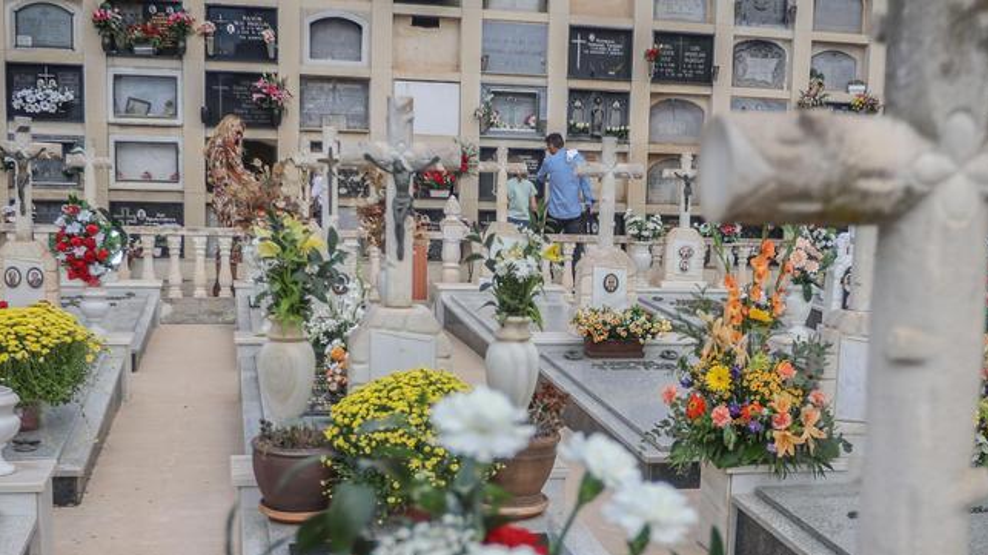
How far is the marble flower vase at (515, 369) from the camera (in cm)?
535.9
